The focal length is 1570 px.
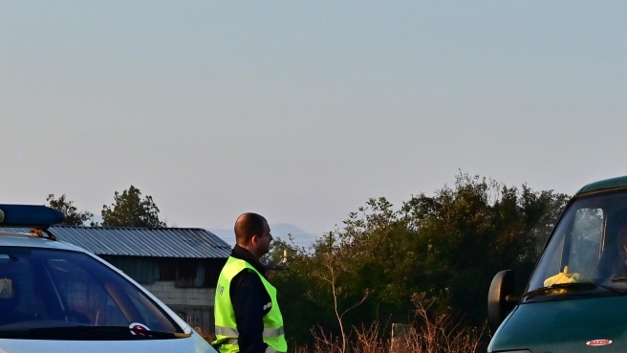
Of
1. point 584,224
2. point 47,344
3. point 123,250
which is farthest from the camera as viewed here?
point 123,250

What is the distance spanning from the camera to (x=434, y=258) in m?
70.3

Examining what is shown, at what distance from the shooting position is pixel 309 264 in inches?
2645

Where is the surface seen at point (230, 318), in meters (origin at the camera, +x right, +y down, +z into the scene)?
(-0.52, 0.89, 9.84)

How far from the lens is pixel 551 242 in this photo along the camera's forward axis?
33.1ft

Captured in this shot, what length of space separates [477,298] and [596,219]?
60028 millimetres

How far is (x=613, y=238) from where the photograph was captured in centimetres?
970

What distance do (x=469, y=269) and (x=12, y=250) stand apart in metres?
62.2

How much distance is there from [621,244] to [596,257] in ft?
0.57

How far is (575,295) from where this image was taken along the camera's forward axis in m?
9.48

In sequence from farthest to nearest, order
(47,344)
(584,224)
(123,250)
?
1. (123,250)
2. (584,224)
3. (47,344)

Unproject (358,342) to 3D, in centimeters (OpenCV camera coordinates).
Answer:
(46, 169, 1594)

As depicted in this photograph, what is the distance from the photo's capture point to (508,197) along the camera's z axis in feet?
242

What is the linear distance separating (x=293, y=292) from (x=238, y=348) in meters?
56.7

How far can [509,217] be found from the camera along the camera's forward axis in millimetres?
72934

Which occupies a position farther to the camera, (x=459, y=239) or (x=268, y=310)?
(x=459, y=239)

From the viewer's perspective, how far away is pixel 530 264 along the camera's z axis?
7026 centimetres

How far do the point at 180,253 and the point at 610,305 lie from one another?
5773 cm

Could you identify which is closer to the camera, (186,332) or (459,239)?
(186,332)

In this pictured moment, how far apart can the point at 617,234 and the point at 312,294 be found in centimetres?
5261

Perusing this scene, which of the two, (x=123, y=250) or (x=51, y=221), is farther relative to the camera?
(x=123, y=250)

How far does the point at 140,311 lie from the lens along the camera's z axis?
30.7ft

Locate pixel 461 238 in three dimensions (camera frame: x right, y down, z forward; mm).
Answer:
(6759, 2848, 71904)
